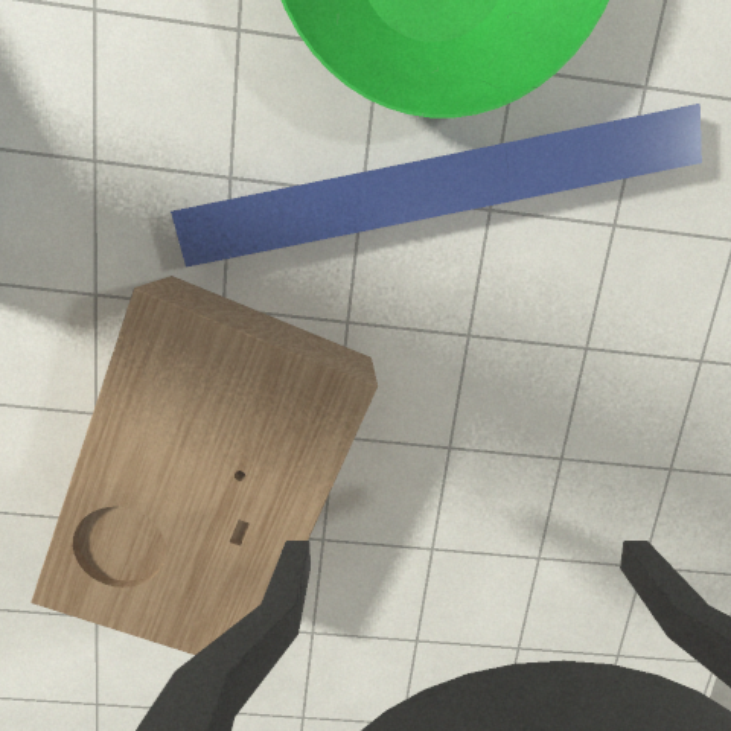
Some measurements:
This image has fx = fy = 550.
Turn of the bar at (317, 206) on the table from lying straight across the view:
11 degrees
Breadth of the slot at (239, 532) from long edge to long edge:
0.5 centimeters
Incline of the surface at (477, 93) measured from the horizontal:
45 degrees
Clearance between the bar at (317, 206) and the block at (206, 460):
0.8 centimeters
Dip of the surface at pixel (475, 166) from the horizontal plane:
0 degrees
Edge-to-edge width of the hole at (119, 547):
3.5 centimeters
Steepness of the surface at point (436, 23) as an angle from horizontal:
0 degrees
